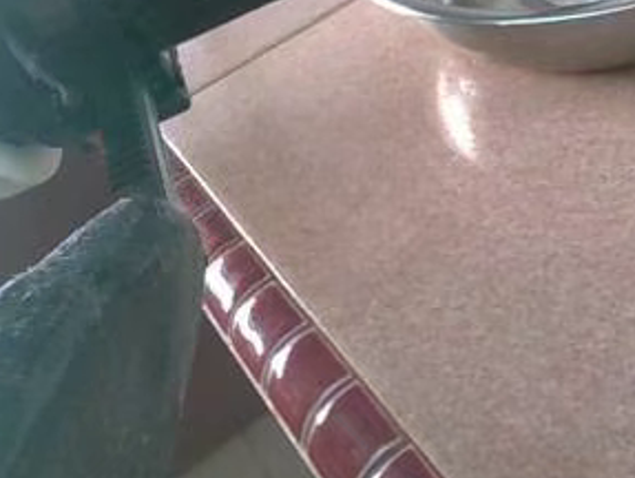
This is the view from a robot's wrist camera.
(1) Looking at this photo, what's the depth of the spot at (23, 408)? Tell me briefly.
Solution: Roughly 65 millimeters.
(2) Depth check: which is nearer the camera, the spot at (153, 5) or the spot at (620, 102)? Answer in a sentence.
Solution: Pretty sure it's the spot at (153, 5).
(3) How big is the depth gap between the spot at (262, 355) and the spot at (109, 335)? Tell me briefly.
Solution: About 123 millimeters further away.
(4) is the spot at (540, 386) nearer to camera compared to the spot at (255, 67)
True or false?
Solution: true
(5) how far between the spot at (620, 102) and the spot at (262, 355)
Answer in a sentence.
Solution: My estimate is 101 millimeters.
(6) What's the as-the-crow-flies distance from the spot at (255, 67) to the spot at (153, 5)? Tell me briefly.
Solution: 118 millimeters
